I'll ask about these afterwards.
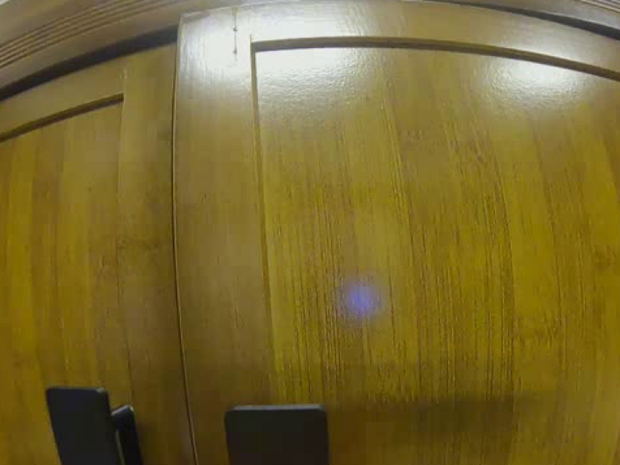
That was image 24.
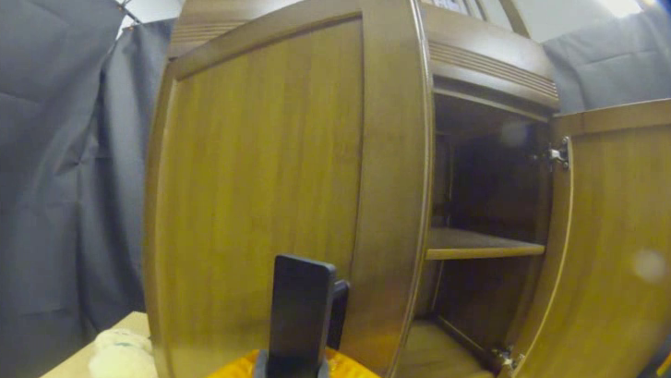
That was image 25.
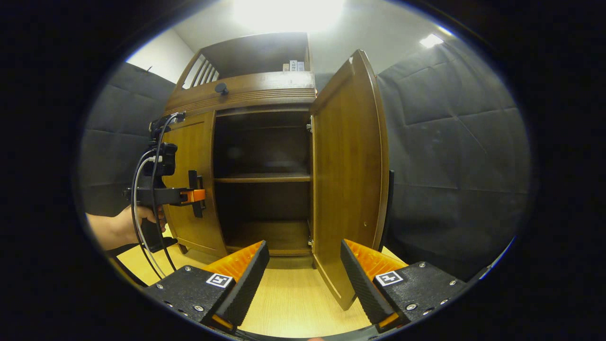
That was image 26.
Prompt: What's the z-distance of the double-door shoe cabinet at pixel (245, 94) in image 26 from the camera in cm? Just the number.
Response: 36.4

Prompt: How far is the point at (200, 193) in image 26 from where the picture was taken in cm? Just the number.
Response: 32.0

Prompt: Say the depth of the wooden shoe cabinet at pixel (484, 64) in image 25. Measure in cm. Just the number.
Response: 37.5

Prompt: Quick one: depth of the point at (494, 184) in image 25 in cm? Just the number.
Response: 58.1

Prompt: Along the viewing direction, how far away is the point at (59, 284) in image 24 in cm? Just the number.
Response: 17.1

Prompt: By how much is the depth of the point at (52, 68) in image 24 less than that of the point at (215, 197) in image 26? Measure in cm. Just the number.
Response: 19.1

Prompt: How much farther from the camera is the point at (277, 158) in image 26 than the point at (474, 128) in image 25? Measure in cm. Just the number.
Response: 10.8

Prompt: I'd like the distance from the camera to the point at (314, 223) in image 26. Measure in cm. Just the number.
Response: 41.9

